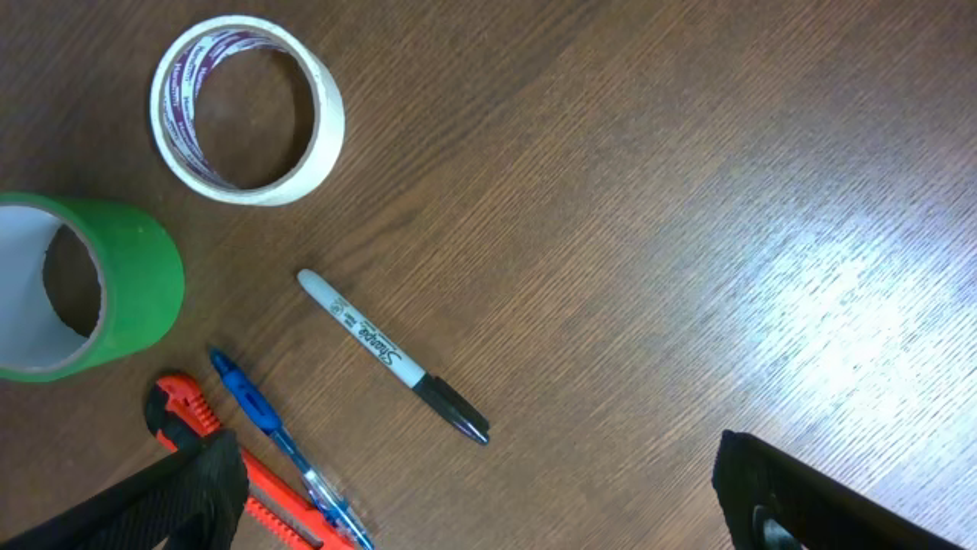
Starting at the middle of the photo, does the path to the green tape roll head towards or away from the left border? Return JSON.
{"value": "towards"}
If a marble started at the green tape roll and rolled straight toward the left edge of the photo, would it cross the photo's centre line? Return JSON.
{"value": "no"}
